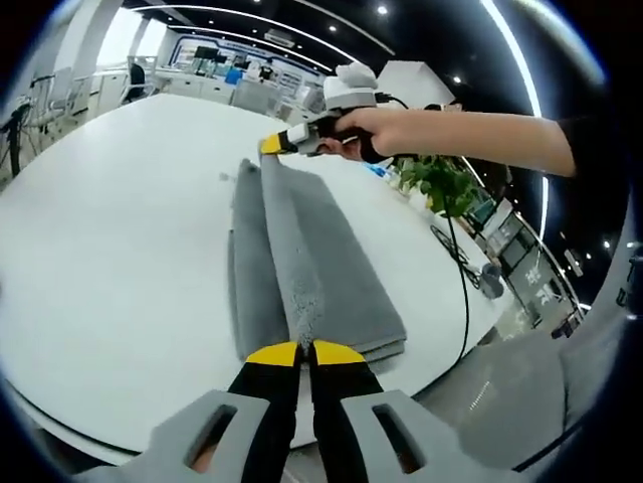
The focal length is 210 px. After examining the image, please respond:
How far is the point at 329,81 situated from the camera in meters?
0.228

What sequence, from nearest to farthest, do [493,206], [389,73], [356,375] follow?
1. [356,375]
2. [493,206]
3. [389,73]

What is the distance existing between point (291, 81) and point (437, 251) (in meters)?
6.630

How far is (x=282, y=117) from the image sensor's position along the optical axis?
2423 mm

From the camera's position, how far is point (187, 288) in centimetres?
15.9

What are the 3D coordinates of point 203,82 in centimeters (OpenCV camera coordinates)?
(-133.3, -196.6, 175.0)

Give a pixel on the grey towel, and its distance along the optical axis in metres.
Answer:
(332, 265), 0.240 metres

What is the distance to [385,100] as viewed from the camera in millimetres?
233

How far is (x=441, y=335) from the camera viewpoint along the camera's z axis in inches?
10.98

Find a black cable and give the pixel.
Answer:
(456, 260)

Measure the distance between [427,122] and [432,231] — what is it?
65.6cm

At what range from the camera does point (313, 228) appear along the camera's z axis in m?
0.280

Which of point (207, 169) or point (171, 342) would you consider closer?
point (171, 342)

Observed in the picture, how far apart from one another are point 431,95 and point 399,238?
12.679 feet

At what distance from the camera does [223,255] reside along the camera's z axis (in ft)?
0.677

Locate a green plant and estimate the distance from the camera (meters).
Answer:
[441,183], 0.701 meters

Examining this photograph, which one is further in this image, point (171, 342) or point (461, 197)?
point (461, 197)

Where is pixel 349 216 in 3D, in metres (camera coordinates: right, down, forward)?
(0.071, -0.057, 0.425)

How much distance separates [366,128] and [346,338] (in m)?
0.230

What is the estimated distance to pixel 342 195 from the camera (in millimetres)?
499

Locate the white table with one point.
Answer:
(112, 261)
